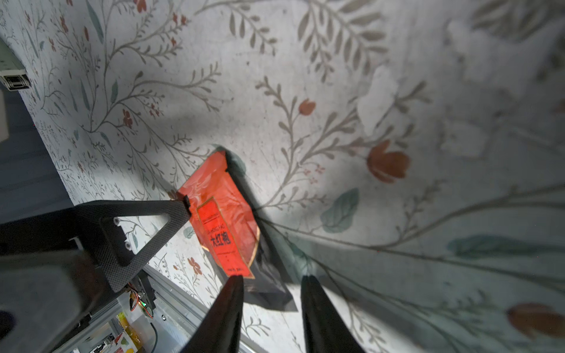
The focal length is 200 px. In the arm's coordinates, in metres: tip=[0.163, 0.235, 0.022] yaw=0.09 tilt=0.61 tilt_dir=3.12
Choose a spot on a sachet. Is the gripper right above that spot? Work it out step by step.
Sachet: pixel (223, 220)
Spot straight below the gripper: (291, 263)
Offset right in the image ≈ -0.040 m
Offset up in the image ≈ 0.016 m
Image right, in the arm's axes = (cos(yaw), sin(yaw)) = (cos(0.09), sin(0.09)) = (0.996, 0.090)
Image up, in the arm's axes = (-sin(yaw), cos(yaw)) = (-0.090, 0.996)
Move = offset right · image right + offset up · image up = -0.040 · (0.996, 0.090) + 0.016 · (-0.090, 0.996) = (-0.041, 0.012) m
New position = tip + move = (0.163, 0.235) + (-0.041, 0.012) = (0.122, 0.247) m
Distance to move = √((-0.041)² + 0.012²) = 0.043 m
Lined up (within 0.02 m)? 0.043 ≥ 0.02, so no
